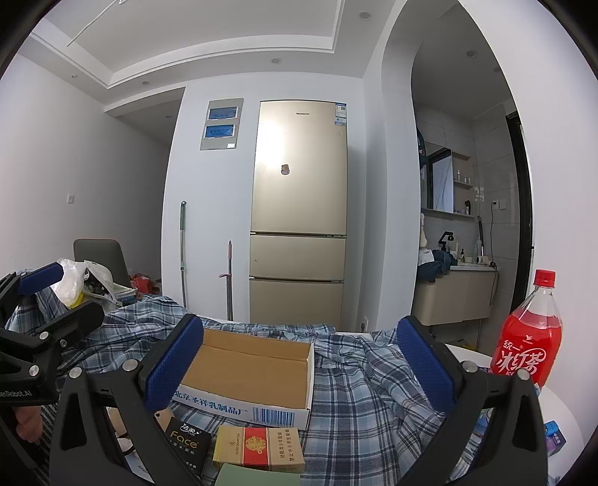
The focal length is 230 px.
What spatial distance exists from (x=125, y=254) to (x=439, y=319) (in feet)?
11.872

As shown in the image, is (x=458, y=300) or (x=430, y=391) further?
(x=458, y=300)

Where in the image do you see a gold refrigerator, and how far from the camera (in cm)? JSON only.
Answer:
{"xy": [299, 209], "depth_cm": 121.3}

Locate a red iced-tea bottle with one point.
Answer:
(527, 332)

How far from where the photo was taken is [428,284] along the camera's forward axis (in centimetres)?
130.1

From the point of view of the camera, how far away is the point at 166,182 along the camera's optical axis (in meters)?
1.704

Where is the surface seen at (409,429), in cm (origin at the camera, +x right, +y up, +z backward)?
(12.3, -19.9, -17.2)

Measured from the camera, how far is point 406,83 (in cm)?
119.5

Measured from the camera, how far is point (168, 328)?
0.408 meters

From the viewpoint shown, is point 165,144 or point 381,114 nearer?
point 381,114

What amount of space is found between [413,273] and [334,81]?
1.734 metres

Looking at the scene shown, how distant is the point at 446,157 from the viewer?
167.1 cm

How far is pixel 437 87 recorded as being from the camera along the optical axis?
1324 millimetres

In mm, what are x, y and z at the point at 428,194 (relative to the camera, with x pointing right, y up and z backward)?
(1134, 478, -1731)

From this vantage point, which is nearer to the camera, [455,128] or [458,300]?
[458,300]

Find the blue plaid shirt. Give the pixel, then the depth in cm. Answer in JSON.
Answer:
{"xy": [358, 377], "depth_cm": 32.2}

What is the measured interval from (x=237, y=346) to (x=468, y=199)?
221.3 cm

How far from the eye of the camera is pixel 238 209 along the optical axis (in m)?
1.710

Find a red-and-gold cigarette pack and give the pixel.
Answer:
[259, 446]

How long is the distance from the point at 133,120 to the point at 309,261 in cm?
306.2

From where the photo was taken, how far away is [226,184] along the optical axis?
1.699m
